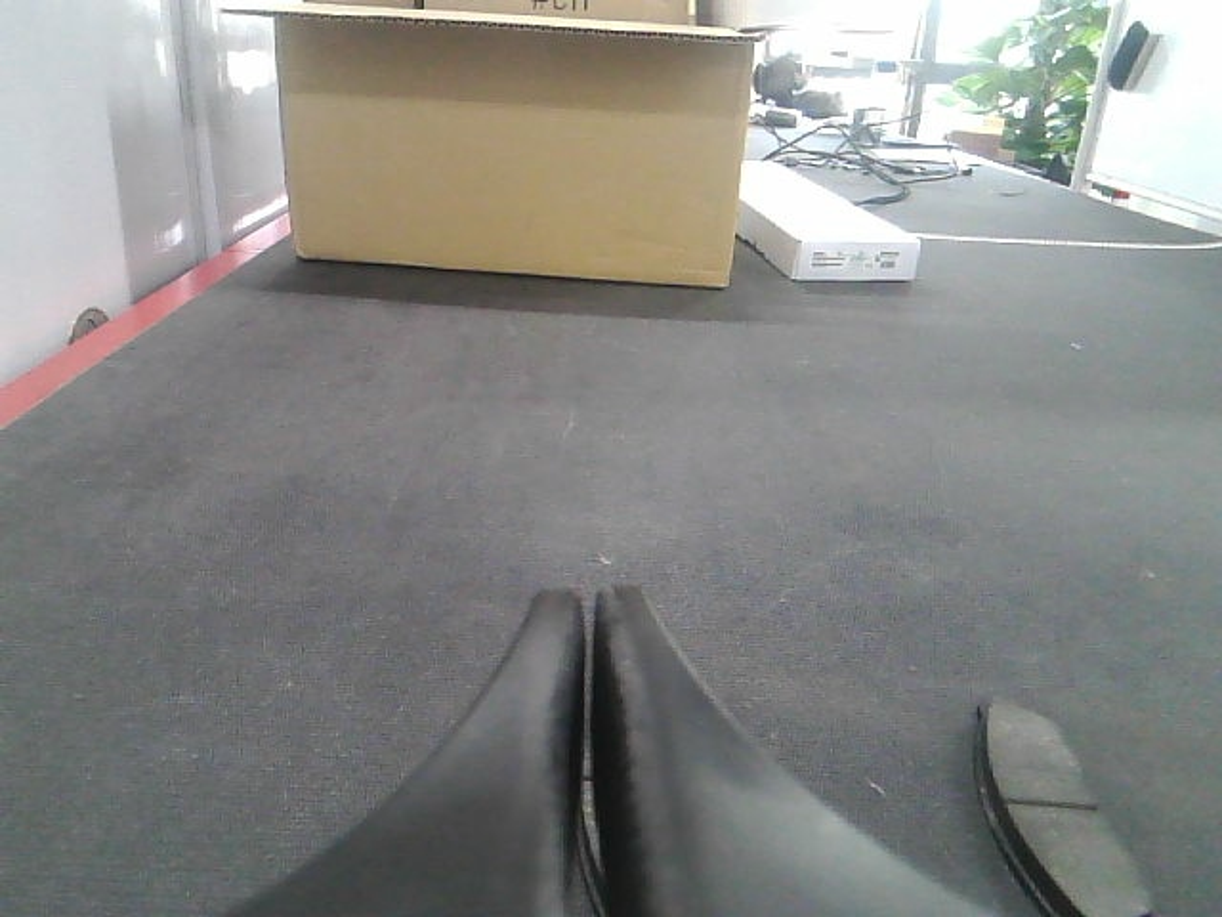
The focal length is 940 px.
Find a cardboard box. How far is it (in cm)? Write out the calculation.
Location: (472, 142)
Edge pixels: (283, 129), (740, 159)
Size in the image = √((740 - 283)² + (159 - 129)²) = 458 px
Real size ≈ 44.7 cm
Distance = focal length × real size / size in the image = 940 × 44.7 / 458 = 91.7 cm
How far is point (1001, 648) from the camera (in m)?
0.421
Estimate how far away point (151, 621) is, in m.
0.411
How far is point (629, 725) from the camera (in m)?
0.089
